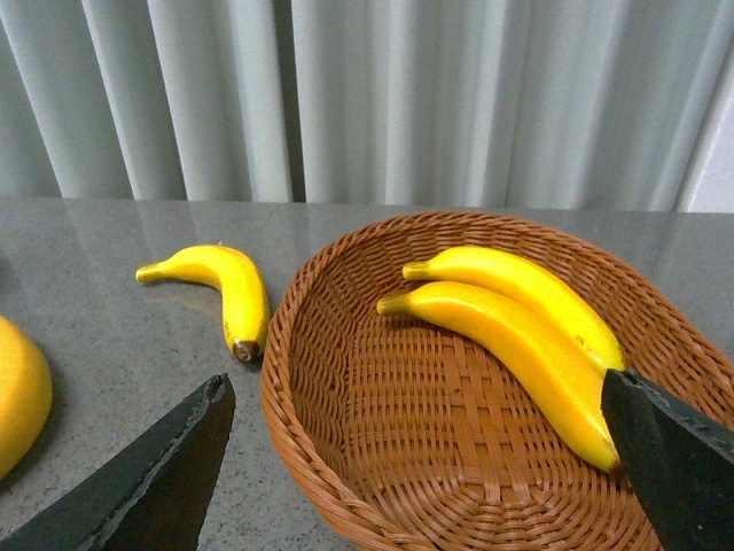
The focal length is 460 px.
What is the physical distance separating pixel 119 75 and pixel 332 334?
0.483 metres

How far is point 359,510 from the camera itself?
0.171 m

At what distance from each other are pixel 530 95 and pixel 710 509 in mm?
590

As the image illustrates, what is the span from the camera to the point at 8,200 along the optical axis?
663 mm

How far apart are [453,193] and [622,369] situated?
414 millimetres

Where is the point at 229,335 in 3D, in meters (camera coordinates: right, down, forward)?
(-0.101, 0.040, 0.336)

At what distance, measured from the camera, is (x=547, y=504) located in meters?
0.234

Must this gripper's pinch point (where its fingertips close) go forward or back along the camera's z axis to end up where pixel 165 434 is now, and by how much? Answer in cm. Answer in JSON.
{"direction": "back", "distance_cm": 2.3}

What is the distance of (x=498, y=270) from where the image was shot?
0.375m

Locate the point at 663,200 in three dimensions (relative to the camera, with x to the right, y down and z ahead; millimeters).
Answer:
(400, -109, 612)

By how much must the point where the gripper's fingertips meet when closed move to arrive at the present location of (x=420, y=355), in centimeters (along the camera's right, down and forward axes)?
(3.1, 3.3, 24.1)

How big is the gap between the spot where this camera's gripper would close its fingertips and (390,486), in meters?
0.170

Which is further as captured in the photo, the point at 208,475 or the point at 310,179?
the point at 310,179

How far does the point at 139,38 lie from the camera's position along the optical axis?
56.9 centimetres

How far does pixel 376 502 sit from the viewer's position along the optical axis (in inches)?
9.37

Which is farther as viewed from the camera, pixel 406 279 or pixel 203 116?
pixel 203 116

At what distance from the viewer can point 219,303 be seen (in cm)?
41.6

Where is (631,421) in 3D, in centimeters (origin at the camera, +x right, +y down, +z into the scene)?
(5.3, 2.8, 9.1)

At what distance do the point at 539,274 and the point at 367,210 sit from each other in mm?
310

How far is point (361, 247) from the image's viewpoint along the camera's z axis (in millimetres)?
389

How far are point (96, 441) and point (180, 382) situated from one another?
6.3 centimetres

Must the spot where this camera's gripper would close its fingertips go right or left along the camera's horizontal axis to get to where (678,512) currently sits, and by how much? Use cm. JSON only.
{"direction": "right", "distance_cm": 4.7}

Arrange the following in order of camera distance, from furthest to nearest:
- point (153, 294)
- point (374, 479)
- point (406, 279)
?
point (153, 294), point (406, 279), point (374, 479)

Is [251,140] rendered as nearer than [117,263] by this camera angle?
No

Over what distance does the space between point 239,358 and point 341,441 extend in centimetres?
10.8

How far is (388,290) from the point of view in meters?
0.406

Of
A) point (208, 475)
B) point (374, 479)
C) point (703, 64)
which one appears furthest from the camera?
point (703, 64)
